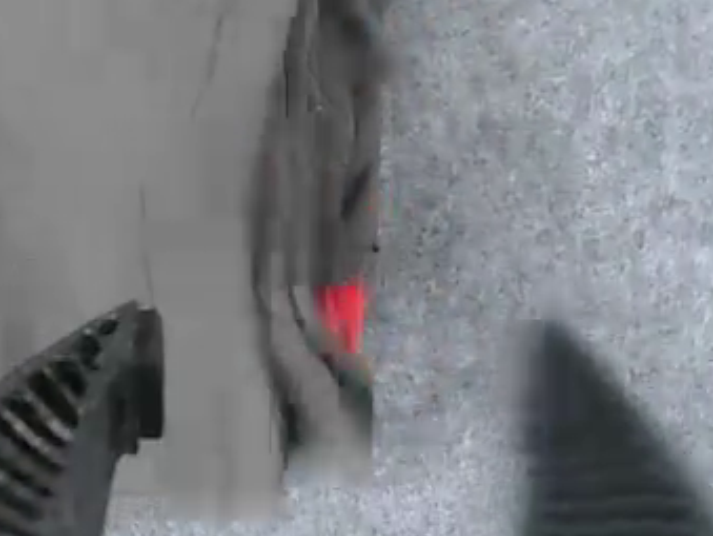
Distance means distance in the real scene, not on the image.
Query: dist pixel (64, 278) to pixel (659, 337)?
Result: Estimated: 15.3 cm.
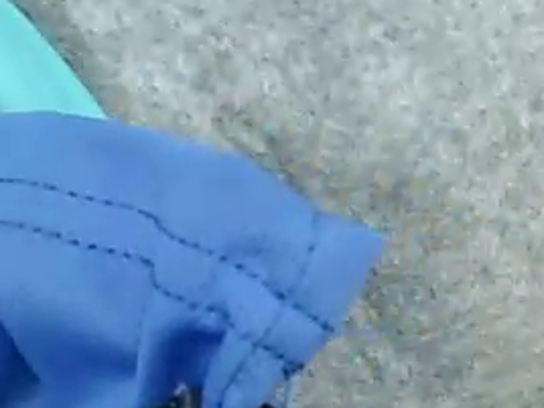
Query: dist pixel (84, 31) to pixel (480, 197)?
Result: Estimated: 8.0 cm.
